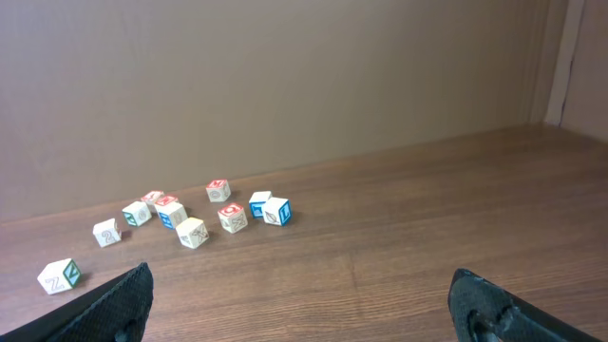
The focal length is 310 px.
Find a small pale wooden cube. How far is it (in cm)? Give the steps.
Location: (193, 234)
Endpoints: (185, 219), (198, 245)
Span in the image = sqrt((198 - 185)^2 + (245 - 219)^2) = 29 px
Real span: about 4.2 cm
Distance = focal length * real span / span in the image = 310 * 4.2 / 29 = 44.9 cm
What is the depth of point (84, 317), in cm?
6.6
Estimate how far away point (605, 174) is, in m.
0.432
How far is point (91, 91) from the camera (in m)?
0.548
